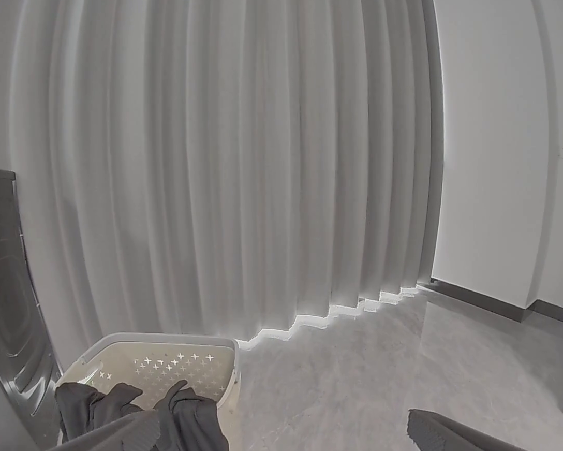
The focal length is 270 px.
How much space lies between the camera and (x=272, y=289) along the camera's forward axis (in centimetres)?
124.6

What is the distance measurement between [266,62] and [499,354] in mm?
1690

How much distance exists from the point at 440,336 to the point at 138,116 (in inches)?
64.58

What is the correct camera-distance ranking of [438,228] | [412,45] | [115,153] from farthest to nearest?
[438,228]
[412,45]
[115,153]

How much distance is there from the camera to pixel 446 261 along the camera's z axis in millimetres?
1744

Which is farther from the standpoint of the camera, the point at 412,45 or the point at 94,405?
the point at 412,45

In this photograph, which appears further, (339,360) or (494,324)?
(494,324)

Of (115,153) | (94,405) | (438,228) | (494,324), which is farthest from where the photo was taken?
(438,228)

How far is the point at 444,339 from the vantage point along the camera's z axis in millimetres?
1140

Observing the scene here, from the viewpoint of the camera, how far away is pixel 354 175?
4.506 feet

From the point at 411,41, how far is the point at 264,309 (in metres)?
1.863

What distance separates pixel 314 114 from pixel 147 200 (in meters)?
0.836

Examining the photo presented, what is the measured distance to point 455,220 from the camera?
1672 millimetres

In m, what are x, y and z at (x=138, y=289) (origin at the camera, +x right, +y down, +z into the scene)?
(-0.565, 0.237, 0.965)

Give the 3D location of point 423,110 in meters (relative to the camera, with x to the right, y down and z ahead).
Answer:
(0.898, -0.774, 1.596)

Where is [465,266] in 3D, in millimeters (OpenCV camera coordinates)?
(1261, 239, 1603)

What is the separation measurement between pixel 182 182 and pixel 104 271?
1.457 ft

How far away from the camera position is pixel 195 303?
104.3 cm

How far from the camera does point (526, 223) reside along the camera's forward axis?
1.232 meters

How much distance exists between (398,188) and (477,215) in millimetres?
583

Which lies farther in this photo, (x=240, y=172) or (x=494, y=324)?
(x=494, y=324)

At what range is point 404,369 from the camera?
0.935m

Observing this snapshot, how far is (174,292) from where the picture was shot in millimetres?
1018
